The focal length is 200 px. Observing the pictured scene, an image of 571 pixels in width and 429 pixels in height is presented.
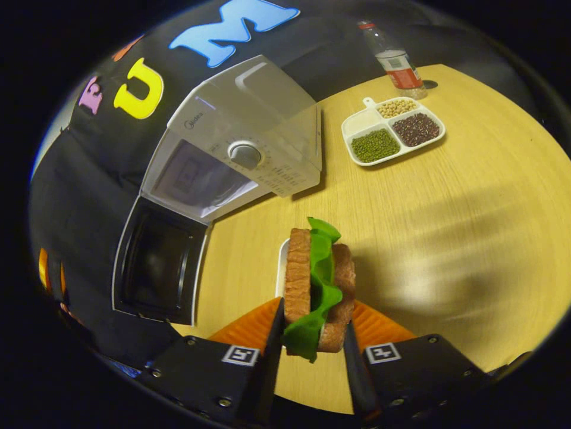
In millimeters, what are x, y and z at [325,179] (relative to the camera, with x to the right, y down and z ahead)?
(63, -64, 300)

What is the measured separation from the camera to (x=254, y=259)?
34.4cm

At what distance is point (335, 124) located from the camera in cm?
34.8

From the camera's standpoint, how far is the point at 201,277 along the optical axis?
0.493m

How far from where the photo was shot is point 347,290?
4.40 inches

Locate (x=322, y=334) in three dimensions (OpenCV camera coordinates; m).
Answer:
(0.020, 0.083, 0.093)

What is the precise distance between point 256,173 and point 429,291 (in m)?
0.272

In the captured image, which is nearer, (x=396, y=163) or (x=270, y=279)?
(x=396, y=163)

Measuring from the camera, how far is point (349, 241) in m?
0.223

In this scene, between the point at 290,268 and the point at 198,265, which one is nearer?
the point at 290,268

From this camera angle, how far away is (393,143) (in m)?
0.215

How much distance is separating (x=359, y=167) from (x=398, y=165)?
0.202 feet

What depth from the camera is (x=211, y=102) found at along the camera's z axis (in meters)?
0.157

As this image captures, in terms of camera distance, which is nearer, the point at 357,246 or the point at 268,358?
the point at 268,358

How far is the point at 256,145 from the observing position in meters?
0.216

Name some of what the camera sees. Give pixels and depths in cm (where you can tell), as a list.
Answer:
- bottle (395, 59)
- table (463, 249): 11.8 cm
- divided dish (394, 129): 21.9 cm
- sandwich (317, 280)
- small white tray (282, 262)
- microwave (243, 143): 21.3 cm

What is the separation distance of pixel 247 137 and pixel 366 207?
6.90 inches

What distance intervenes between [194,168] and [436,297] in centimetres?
41.5
